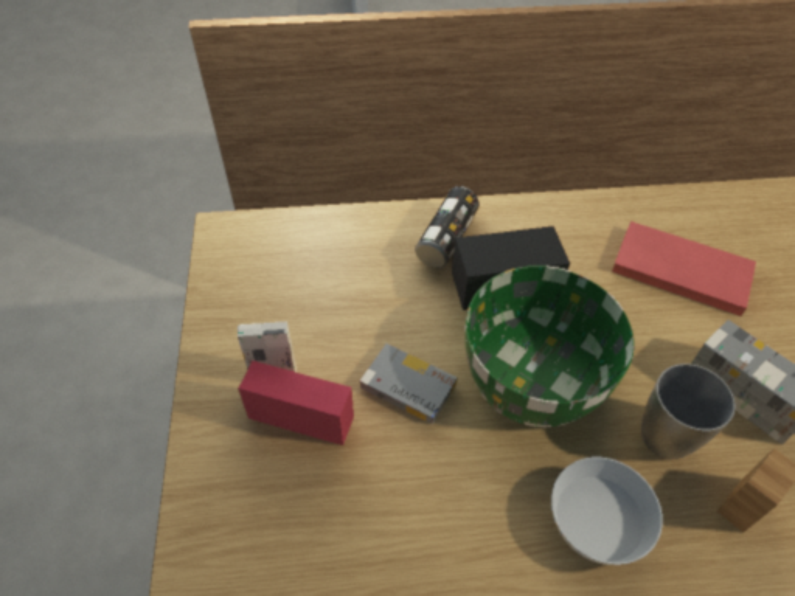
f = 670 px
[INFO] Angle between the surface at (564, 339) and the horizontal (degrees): 0
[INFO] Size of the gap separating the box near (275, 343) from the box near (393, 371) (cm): 8.4
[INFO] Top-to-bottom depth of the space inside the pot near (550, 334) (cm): 8.9
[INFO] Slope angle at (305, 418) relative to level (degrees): 90
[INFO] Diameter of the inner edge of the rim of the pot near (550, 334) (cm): 20.0
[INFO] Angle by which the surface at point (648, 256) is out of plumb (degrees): 90
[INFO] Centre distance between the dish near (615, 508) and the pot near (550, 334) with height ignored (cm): 20.6
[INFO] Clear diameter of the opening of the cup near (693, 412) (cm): 8.2
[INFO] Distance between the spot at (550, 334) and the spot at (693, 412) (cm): 20.2
